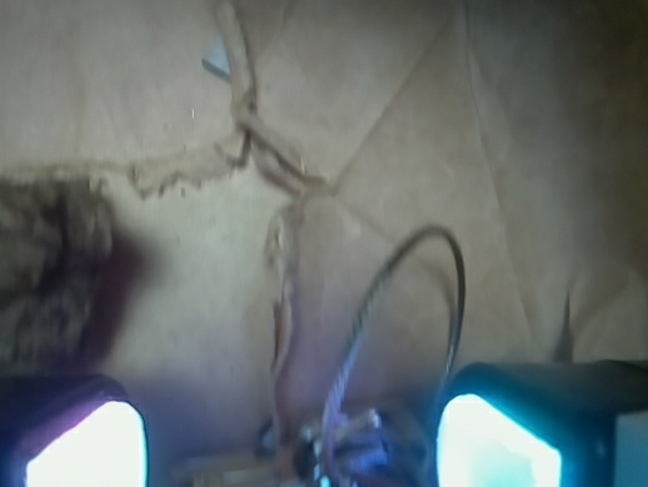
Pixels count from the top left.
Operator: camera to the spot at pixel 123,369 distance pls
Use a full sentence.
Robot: The camera is separated from the spot at pixel 123,369 by 3.0 inches.
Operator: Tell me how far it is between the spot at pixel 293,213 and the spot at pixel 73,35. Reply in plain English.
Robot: Straight-line distance, the spot at pixel 293,213 to the spot at pixel 73,35: 2.3 inches.
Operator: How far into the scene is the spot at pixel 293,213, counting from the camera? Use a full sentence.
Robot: The spot at pixel 293,213 has a depth from the camera of 3.4 inches.
